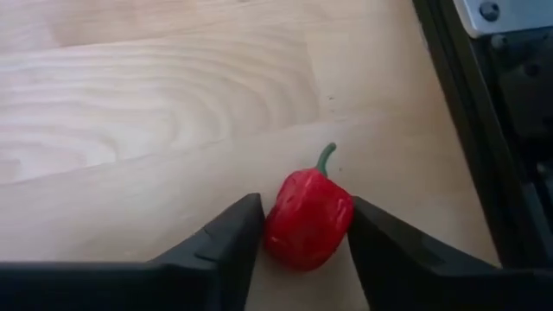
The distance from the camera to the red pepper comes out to 8.6 cm.
